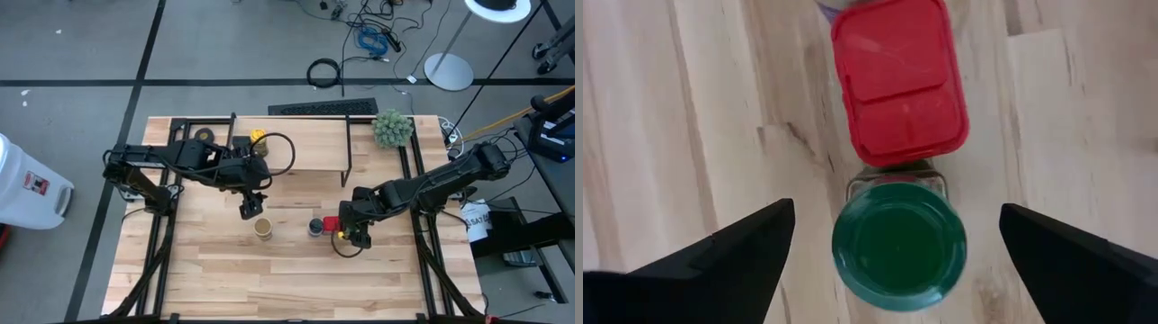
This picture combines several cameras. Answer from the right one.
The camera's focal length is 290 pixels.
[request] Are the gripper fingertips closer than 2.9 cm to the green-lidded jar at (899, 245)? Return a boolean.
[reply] True
